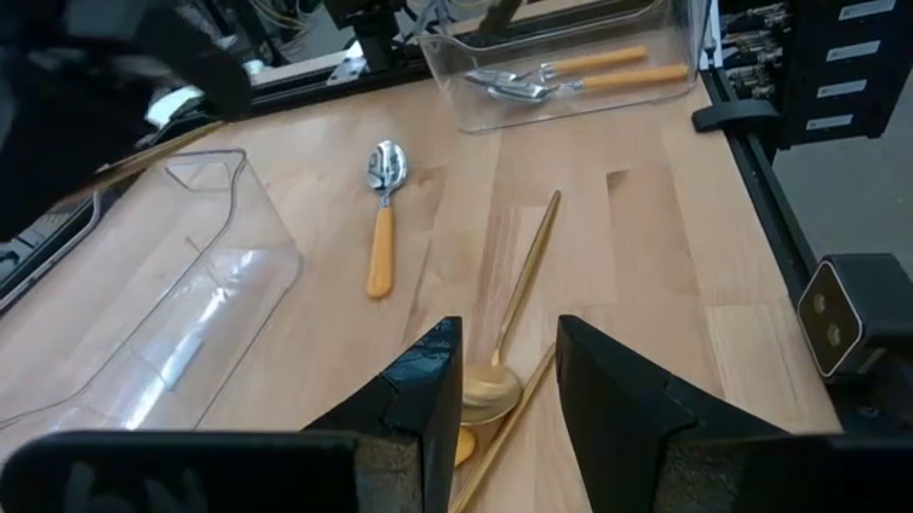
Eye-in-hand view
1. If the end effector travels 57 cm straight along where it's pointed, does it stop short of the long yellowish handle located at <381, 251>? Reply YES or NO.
NO
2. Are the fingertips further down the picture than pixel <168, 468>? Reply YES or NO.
NO.
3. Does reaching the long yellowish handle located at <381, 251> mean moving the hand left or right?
To reach the long yellowish handle located at <381, 251>, the hand has to go left.
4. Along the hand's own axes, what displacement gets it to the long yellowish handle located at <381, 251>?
The hand-frame displacement from the fingertips to the long yellowish handle located at <381, 251> is 7.5 cm to the left, 6.5 cm down and 26.1 cm forward.
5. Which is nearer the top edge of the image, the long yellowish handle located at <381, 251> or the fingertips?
The long yellowish handle located at <381, 251> is closer to the top edge than the fingertips.
